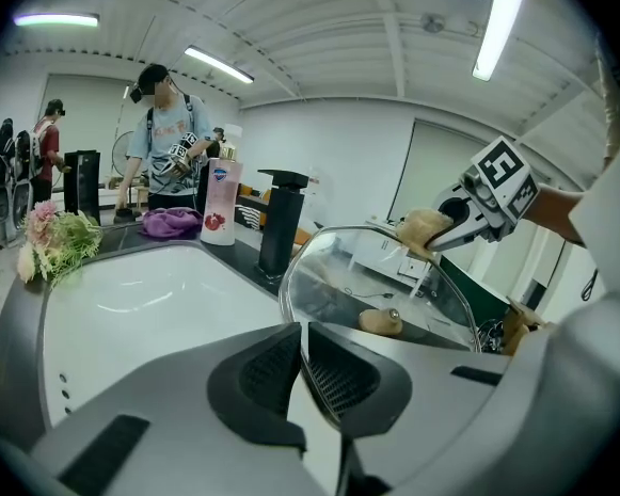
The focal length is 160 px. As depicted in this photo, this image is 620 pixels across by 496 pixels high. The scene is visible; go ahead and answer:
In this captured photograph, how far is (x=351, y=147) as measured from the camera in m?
2.47

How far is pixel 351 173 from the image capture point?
2.57 metres

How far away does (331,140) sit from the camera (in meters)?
2.58

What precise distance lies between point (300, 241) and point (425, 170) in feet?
7.53

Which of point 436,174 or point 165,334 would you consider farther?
point 436,174

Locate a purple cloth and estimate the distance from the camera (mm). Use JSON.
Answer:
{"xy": [171, 222], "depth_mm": 300}

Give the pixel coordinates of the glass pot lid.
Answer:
(384, 277)

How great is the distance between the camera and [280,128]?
2976 millimetres

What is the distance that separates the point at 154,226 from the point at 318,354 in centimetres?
40.6

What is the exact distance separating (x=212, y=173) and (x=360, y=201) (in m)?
2.63

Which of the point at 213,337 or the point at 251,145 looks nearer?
the point at 213,337

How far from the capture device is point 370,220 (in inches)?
85.74

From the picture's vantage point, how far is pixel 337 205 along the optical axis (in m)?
2.78

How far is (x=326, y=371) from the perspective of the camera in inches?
3.31

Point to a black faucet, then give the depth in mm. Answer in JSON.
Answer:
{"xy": [279, 224], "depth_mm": 242}

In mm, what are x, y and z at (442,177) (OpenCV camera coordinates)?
(2106, -1093, 2018)

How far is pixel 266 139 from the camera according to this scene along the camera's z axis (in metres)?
3.18

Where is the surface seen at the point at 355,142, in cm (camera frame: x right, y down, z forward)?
(80.6, -181.4, 241.5)

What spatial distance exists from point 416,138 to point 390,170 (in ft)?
2.45

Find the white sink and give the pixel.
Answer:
(144, 298)

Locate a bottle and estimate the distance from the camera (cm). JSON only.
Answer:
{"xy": [219, 202], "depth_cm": 29.2}
